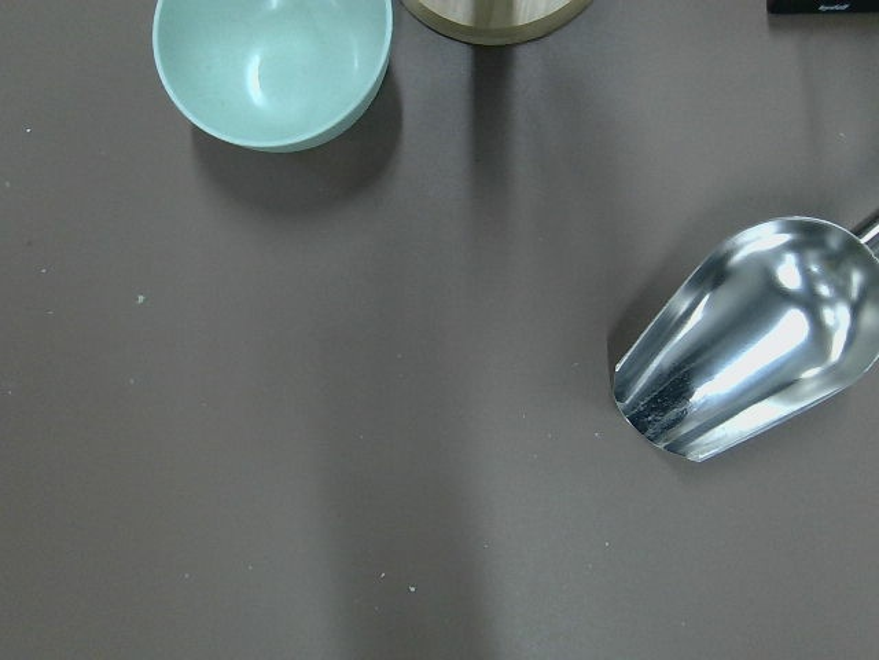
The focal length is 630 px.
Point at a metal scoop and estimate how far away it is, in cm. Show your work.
Location: (749, 337)
Opposite edges: (716, 247), (802, 411)
Apparent span = √((802 − 716)² + (411 − 247)²) = 185 px
Physical span ≈ 9.9 cm
Depth = focal length × physical span ÷ apparent span = 630 × 9.9 ÷ 185 = 33.7 cm
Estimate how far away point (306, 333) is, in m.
0.392
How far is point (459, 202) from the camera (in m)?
0.388
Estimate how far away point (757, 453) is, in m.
0.364
